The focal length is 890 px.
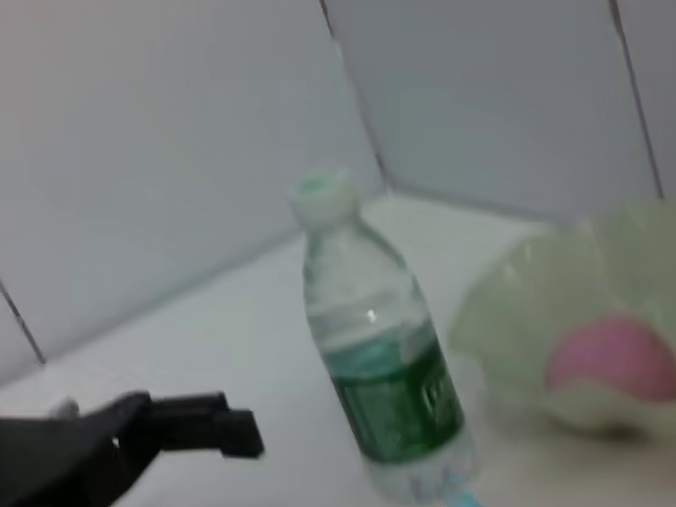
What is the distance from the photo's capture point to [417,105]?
83.9 cm

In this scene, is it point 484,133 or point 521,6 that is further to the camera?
point 484,133

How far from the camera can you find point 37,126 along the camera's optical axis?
2.660 ft

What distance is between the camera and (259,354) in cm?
70.3

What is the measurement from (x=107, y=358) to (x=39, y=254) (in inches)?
4.79

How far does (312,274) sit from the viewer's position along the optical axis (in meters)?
0.44

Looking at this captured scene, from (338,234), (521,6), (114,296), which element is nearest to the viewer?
(338,234)

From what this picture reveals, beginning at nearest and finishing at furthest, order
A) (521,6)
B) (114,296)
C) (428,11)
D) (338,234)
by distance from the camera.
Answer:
(338,234), (521,6), (428,11), (114,296)

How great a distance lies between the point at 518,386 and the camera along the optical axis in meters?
0.47

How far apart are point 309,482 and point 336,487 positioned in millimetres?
19

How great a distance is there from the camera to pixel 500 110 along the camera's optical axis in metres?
0.72

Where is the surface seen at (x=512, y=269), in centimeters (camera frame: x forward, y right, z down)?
(56.0, 10.8, 1.0)

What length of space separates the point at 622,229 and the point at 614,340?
13.5cm

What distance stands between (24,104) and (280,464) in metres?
0.44

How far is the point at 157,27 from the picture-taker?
838 mm

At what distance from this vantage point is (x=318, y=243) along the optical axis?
0.43m

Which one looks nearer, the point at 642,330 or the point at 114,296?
the point at 642,330

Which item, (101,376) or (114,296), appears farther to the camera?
(114,296)

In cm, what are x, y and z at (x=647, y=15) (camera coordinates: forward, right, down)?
(54.5, 18.5, -14.3)

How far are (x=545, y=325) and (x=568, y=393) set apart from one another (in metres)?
0.13

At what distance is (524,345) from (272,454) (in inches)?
6.68

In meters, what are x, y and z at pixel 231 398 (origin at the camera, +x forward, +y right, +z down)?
(0.650, -0.077, 0.105)

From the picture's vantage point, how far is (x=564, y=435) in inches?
18.89
